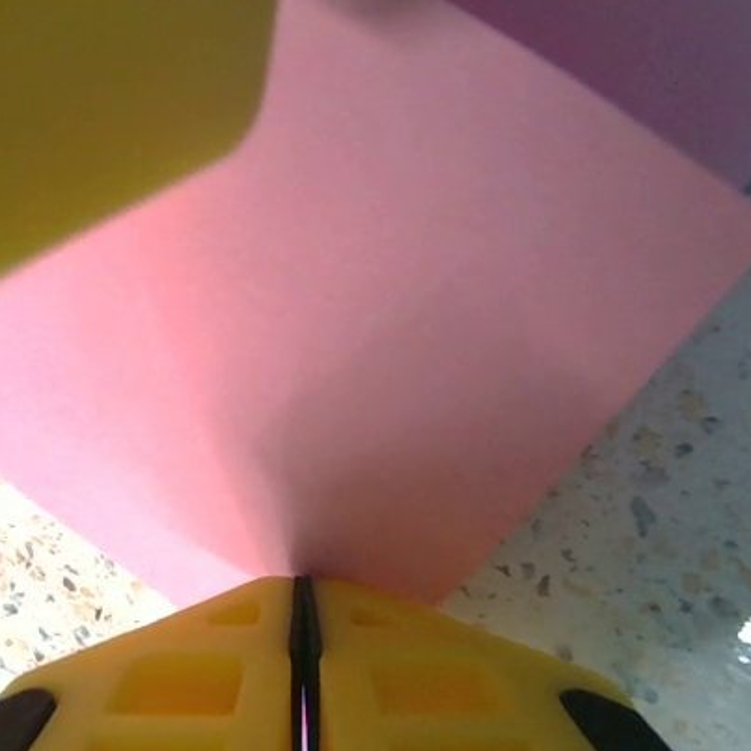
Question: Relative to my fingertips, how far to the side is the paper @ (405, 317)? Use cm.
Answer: right 1.1

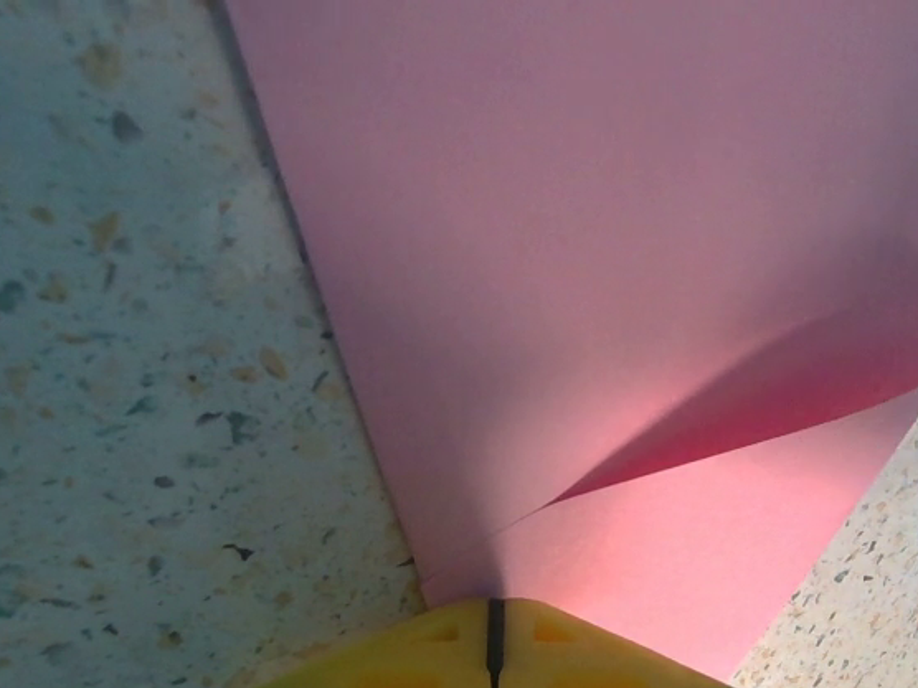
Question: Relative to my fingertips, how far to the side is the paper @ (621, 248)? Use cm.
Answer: right 1.5

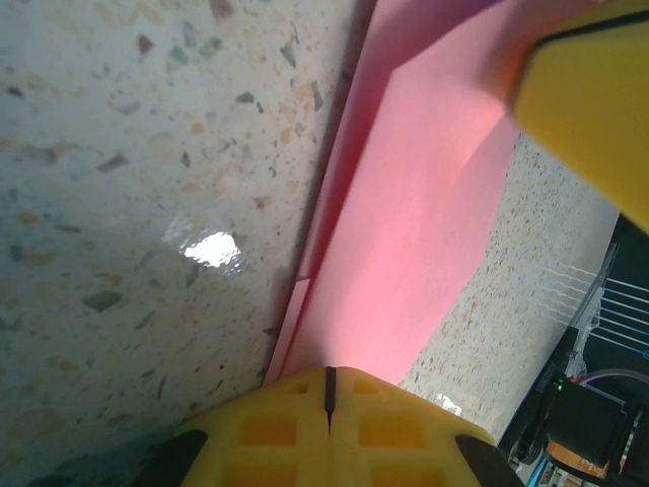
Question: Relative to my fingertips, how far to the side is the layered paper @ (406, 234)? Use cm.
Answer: right 1.9

